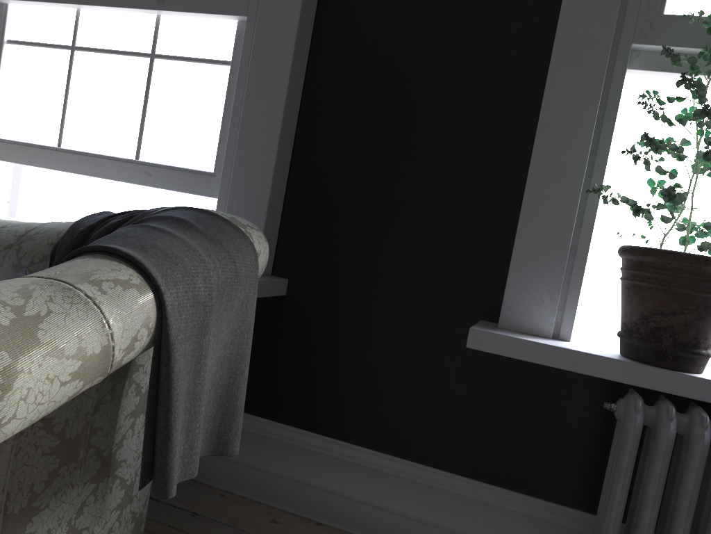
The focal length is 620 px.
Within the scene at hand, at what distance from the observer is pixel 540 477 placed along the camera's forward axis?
7.23 feet

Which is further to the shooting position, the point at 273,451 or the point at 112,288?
the point at 273,451

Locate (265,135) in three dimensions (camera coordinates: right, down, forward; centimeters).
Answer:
(-35, -55, 236)

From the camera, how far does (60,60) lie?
280 cm

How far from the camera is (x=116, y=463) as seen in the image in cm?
144

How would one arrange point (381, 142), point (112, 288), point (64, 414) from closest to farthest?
point (112, 288) → point (64, 414) → point (381, 142)

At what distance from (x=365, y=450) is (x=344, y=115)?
51.4 inches

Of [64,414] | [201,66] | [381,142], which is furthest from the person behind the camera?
[201,66]

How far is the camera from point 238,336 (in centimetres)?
143

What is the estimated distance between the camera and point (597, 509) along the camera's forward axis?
215 cm

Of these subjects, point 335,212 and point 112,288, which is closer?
point 112,288

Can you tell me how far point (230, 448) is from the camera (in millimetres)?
1467

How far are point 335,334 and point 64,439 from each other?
51.4 inches

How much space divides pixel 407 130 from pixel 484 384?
0.99 meters

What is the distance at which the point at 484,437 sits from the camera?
2.26 meters

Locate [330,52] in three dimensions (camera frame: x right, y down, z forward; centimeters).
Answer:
(-10, -89, 242)

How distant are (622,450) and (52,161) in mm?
2580

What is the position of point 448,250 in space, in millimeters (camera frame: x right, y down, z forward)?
(348, -107, 2291)

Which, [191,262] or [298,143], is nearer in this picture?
[191,262]

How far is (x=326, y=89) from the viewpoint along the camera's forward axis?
243cm

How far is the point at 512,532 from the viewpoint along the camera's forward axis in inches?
87.2

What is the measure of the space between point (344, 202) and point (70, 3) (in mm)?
1516

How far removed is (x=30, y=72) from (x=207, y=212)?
6.43ft
